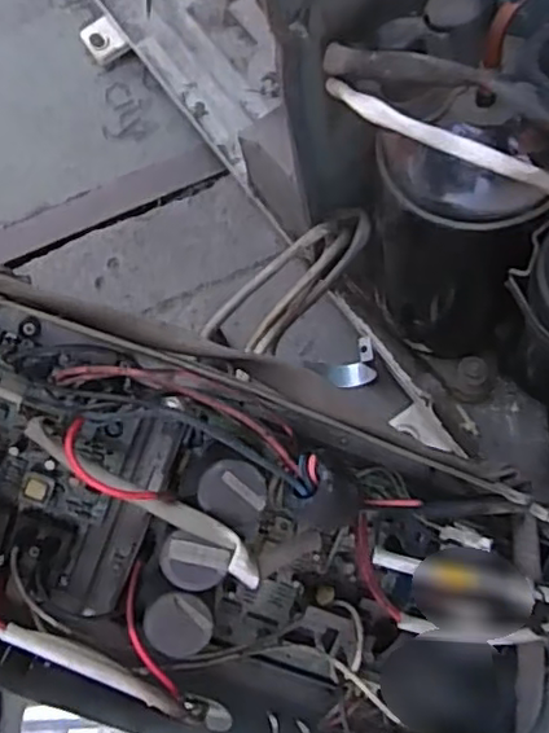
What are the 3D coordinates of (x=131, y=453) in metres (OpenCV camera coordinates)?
(-0.078, 0.049, 0.416)

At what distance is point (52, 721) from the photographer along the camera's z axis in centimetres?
54.4

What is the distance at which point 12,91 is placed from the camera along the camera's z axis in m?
0.828

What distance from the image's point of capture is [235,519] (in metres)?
0.371

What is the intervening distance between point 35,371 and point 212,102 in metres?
0.447

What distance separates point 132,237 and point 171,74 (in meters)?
0.183

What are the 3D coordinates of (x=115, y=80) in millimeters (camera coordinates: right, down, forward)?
(-169, -302, 828)

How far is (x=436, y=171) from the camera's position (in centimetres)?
42.5

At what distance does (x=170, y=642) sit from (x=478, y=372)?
1.045 feet

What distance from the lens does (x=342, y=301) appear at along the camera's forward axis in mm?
651

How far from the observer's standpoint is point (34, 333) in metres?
0.408

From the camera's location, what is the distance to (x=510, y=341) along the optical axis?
580mm

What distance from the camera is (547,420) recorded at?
0.589 metres

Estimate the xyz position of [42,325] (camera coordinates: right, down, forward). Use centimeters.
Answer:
(-12.4, -2.1, 40.8)

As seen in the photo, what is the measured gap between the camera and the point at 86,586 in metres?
0.432
